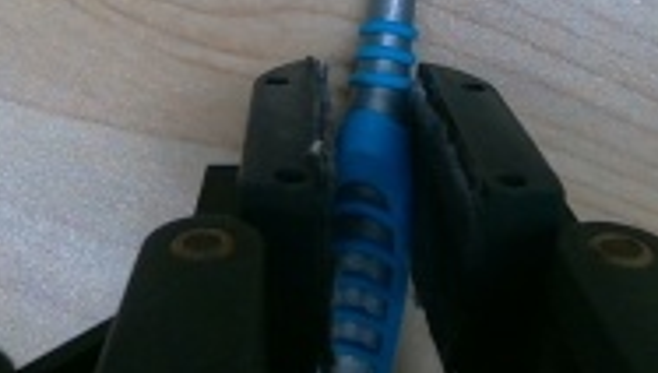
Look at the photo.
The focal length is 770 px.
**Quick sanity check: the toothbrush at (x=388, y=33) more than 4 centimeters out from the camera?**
Yes

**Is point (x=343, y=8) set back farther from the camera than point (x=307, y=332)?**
Yes

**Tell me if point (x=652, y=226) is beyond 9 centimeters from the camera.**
Yes

